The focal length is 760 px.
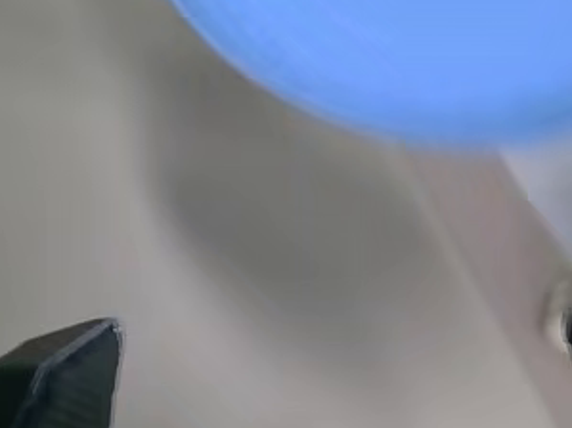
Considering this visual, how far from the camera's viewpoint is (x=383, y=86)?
0.240 meters

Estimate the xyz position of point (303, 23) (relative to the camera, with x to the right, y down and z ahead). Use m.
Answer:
(0.005, -0.060, 0.248)

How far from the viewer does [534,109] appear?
23.6cm

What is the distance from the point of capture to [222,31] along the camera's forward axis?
0.783ft

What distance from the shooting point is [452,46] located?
0.245 m

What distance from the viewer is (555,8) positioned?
0.816ft

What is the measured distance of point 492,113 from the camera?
237mm

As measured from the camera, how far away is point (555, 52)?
24.4 cm

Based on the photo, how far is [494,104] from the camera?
9.38 inches

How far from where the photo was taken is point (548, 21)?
0.248 metres
